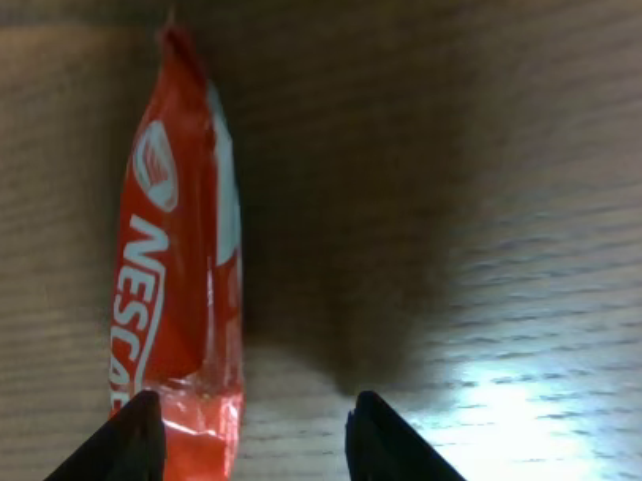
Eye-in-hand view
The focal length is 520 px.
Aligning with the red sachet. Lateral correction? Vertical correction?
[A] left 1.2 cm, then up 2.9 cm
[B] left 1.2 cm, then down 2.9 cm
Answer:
A
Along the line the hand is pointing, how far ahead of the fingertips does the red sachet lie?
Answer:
0.5 cm
